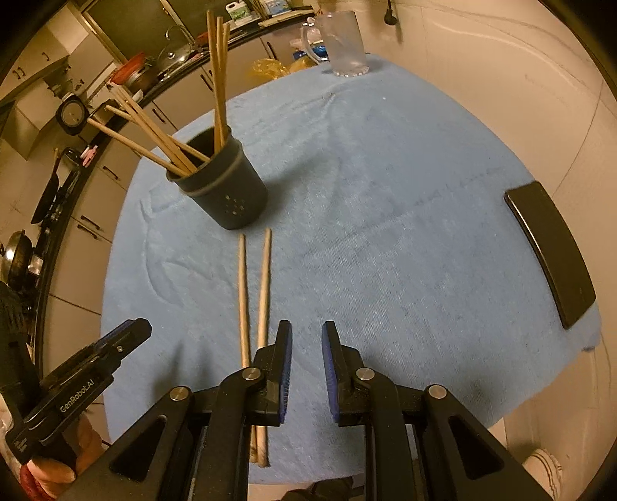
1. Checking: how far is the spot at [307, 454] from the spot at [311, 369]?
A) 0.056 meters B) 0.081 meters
B) 0.081 meters
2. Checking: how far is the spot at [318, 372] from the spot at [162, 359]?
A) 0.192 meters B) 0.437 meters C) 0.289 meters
A) 0.192 meters
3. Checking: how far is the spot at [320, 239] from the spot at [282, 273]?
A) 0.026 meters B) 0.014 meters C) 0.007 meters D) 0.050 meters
D) 0.050 meters
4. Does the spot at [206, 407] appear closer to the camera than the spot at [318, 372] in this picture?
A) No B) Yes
B) Yes
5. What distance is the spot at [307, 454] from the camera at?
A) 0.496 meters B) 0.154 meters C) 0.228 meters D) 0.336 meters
B) 0.154 meters
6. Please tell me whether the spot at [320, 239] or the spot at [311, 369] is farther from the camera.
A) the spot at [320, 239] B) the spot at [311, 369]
A) the spot at [320, 239]
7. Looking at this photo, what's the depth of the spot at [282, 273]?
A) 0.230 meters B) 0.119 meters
A) 0.230 meters
